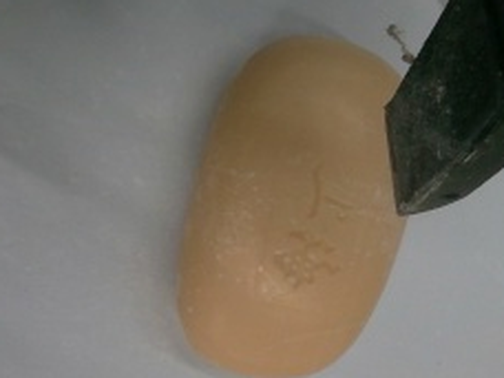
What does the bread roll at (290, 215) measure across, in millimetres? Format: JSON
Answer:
{"answer_mm": 54}
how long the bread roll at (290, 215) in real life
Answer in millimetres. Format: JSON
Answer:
{"answer_mm": 87}
